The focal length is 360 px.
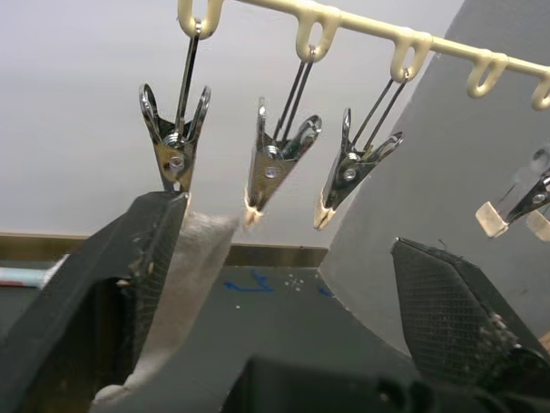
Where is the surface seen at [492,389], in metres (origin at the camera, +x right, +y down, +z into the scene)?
(0.040, 0.034, 0.066)

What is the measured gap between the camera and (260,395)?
4.5 cm

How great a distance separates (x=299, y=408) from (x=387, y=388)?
0.055ft

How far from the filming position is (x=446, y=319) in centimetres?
7.7

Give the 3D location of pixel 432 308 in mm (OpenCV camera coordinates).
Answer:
(37, 24, 83)

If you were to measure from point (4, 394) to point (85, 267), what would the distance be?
0.071 ft

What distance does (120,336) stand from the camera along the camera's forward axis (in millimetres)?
66

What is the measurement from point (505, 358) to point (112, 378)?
2.89 inches

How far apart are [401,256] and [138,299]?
0.073 metres

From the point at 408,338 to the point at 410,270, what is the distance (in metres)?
0.018

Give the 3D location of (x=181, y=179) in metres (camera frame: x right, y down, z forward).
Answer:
(-0.059, -0.017, 0.227)

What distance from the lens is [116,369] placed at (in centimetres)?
6.8

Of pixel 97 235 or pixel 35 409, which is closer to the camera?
pixel 35 409

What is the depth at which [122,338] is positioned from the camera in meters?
0.066

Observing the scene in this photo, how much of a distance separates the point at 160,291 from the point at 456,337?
6.4 centimetres

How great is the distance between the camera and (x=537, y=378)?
62 mm

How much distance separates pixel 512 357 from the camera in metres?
0.063

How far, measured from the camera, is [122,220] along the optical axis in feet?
0.251

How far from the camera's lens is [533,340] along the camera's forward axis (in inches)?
2.52

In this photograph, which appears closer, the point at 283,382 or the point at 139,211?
the point at 283,382

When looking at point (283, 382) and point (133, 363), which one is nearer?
point (283, 382)
